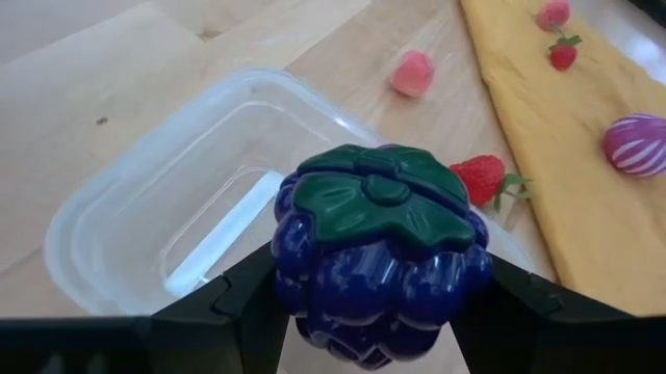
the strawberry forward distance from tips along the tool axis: 106 millimetres
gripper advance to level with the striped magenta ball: 173 millimetres
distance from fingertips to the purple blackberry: 43 millimetres
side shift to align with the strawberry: Right by 84 millimetres
